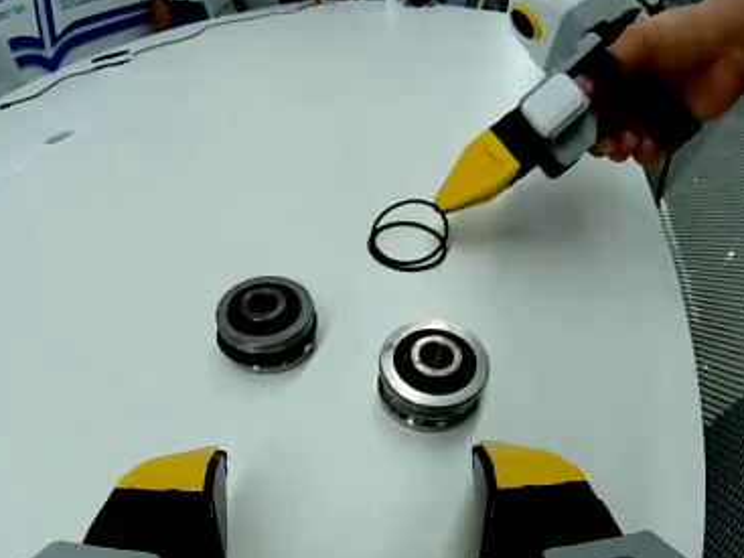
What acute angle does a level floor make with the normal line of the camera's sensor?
42°
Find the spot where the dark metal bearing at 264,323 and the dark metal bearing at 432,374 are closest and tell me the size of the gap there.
30 millimeters
